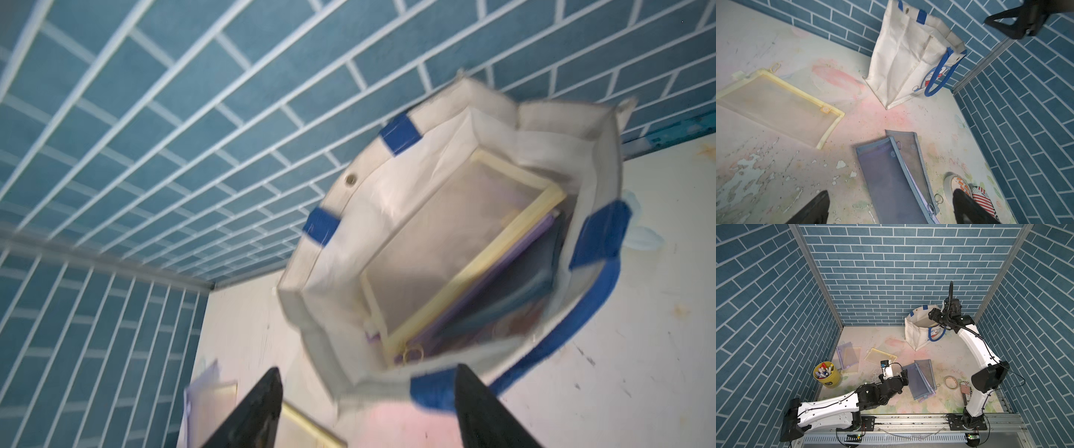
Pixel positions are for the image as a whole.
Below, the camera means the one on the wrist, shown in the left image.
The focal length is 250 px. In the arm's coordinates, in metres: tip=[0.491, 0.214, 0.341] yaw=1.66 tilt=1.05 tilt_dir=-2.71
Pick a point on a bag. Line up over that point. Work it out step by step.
Bag: pixel (333, 271)
Spot straight below the gripper: (437, 377)
Gap right in the picture ≈ -0.131 m
Gap up in the picture ≈ 0.110 m
Picture right, in the arm's axes = (cos(yaw), sin(yaw)) = (cos(1.66), sin(1.66)) = (-0.089, 0.996)
Picture up, in the arm's axes = (-sin(yaw), cos(yaw)) = (-0.996, -0.089)
Move = gap right · picture right + gap up · picture up = -0.131 · (-0.089, 0.996) + 0.110 · (-0.996, -0.089) = (-0.098, -0.140) m
Target = tip + move = (0.491, 0.214) + (-0.098, -0.140) = (0.393, 0.074) m
Distance to move = √((-0.098)² + (-0.140)²) = 0.171 m
Lined up already (within 0.02 m)? 0.171 ≥ 0.02, so no
